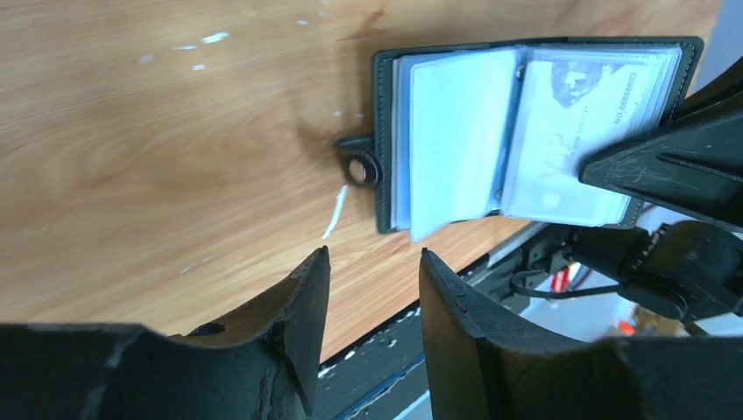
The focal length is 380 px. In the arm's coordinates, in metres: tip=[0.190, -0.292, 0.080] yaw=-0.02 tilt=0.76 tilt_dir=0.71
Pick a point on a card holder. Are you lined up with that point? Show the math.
Card holder: pixel (362, 149)
Going straight down, the gripper lands at: (298, 202)
Error right in the picture: about 0.027 m
Error up in the picture: about 0.029 m
Picture right, in the arm's axes = (cos(yaw), sin(yaw)) = (cos(-0.02), sin(-0.02)) = (1.000, -0.020)
Picture up, in the arm's axes = (-sin(yaw), cos(yaw)) = (0.020, 1.000)
Move = error right * picture right + error up * picture up = 0.027 * (1.000, -0.020) + 0.029 * (0.020, 1.000) = (0.028, 0.028) m
Target = tip + move = (0.190, -0.292) + (0.028, 0.028) = (0.218, -0.264) m
Distance to move = sqrt(0.028^2 + 0.028^2) = 0.040 m
Lined up (within 0.02 m)? 0.040 >= 0.02, so no
